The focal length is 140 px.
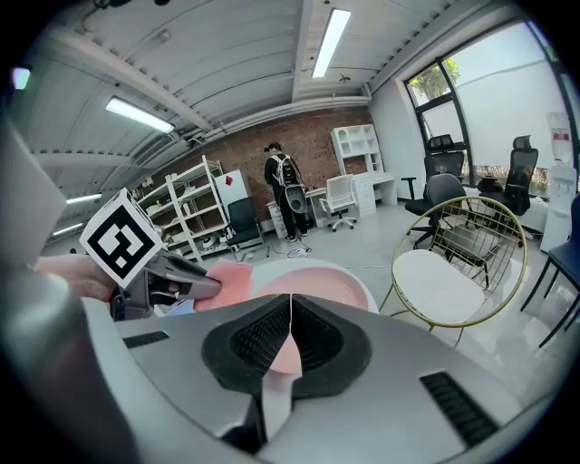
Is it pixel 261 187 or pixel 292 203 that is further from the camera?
pixel 261 187

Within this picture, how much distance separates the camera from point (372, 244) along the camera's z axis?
153.9cm

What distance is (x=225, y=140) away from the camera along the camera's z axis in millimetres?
2523

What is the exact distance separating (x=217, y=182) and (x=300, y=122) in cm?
210.8

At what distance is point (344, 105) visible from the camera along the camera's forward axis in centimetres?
232.2

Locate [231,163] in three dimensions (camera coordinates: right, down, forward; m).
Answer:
(-1.310, -1.362, 2.673)

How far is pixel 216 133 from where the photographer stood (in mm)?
2205

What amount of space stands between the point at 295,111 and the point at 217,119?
1646mm

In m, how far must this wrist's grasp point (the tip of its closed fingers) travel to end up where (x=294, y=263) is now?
0.360

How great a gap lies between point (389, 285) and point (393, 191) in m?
2.317

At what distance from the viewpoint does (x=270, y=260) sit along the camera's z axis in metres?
1.905

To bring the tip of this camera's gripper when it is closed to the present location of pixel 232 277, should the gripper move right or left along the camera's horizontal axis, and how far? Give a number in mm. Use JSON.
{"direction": "left", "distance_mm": 95}

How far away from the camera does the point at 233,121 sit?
2.106 metres

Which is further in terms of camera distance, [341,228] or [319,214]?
[319,214]

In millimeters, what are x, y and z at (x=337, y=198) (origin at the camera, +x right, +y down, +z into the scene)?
(704, -443, 2043)

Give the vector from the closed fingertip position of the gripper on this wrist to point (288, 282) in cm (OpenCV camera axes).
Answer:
(-0.2, 9.5, 24.0)

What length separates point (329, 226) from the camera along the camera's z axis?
2.477m

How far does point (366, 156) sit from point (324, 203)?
162.0 cm

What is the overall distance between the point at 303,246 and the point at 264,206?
1.400 metres

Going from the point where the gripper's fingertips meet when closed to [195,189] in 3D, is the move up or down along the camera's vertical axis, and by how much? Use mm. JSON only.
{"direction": "up", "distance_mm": 728}

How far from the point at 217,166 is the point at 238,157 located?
1.584 feet

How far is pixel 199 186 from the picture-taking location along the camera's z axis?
2697 millimetres

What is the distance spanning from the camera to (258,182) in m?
2.822

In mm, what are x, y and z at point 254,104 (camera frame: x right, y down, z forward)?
(-768, -2468, 2181)
